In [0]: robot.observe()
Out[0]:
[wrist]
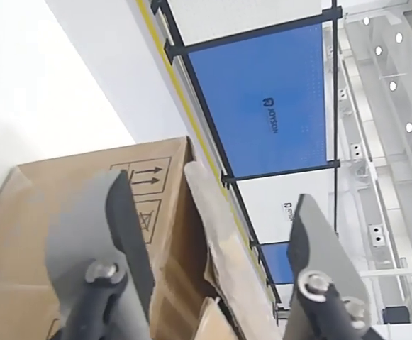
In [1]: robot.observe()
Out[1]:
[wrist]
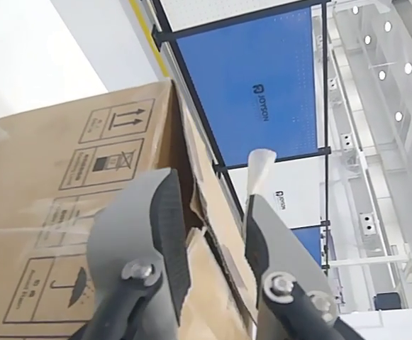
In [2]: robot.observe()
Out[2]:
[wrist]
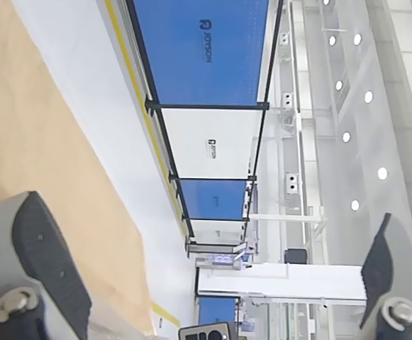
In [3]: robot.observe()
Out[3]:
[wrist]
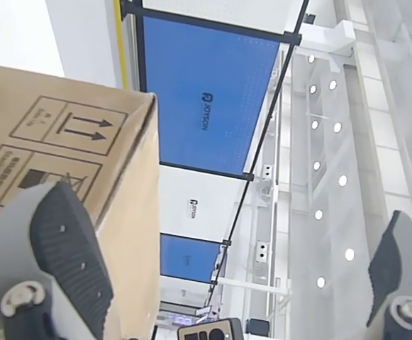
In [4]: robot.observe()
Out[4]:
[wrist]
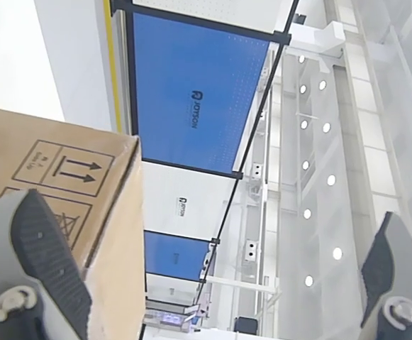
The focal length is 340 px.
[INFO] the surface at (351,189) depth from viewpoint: 6.79 metres
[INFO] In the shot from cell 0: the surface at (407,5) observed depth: 7.11 metres
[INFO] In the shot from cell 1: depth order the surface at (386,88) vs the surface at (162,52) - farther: the surface at (386,88)
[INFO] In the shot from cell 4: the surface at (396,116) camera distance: 6.66 metres
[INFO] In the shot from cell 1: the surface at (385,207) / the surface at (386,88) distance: 2.83 metres
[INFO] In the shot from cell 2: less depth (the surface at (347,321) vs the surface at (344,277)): the surface at (344,277)
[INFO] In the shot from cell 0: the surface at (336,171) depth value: 3.17 metres
